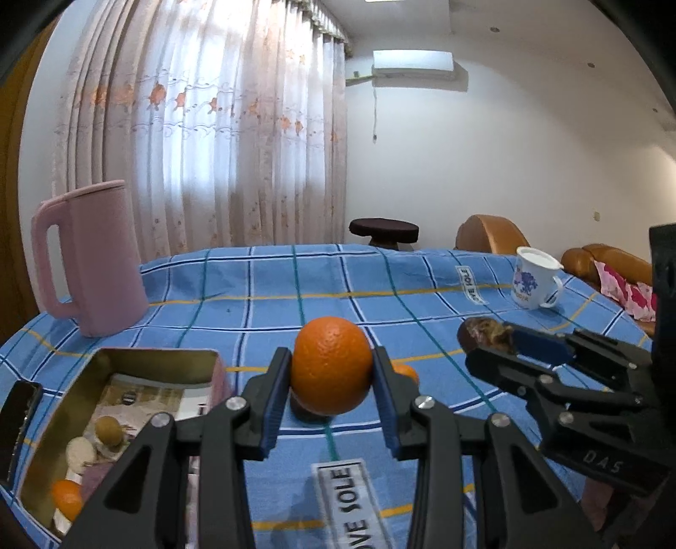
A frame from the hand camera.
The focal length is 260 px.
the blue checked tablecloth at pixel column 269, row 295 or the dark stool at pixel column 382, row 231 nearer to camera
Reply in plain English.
That would be the blue checked tablecloth.
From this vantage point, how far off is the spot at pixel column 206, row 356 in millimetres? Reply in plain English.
Around 200 mm.
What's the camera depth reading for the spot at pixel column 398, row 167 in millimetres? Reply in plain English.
About 2286 mm.
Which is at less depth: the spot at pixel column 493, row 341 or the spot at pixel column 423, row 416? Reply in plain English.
It looks like the spot at pixel column 423, row 416 is nearer.
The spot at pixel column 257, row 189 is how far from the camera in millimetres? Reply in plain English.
Around 1331 mm.
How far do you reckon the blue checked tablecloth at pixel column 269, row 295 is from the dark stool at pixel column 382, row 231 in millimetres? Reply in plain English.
Looks like 1773 mm.
